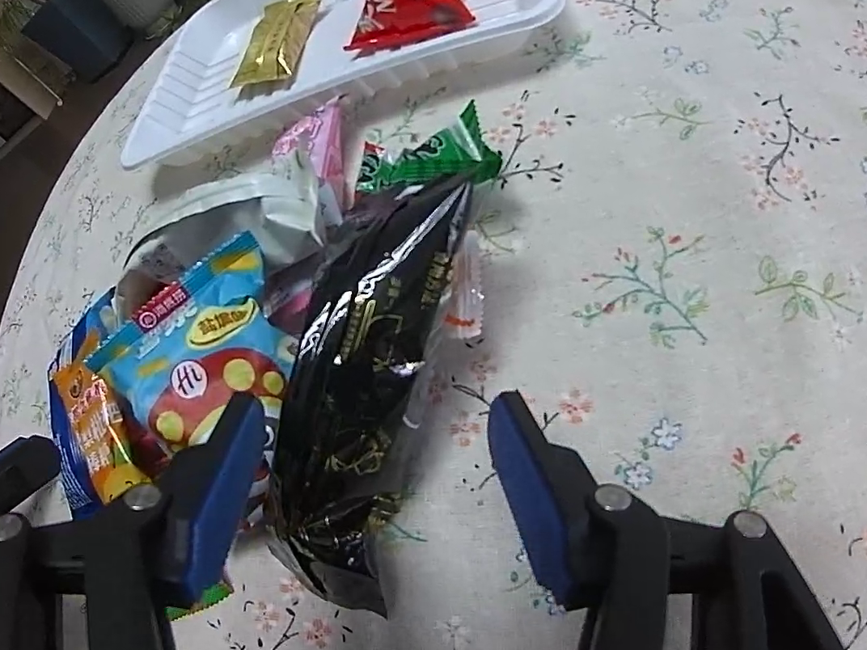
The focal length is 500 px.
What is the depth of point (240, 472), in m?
0.09
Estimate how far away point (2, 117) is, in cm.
237.3
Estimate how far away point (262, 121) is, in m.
0.25
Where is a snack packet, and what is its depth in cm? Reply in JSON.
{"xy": [458, 147], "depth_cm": 16.5}
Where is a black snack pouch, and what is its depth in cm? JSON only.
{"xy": [346, 440], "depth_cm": 11.6}
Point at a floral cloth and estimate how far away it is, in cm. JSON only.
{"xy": [742, 282], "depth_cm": 12.6}
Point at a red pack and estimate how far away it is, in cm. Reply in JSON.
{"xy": [413, 5], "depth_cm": 23.4}
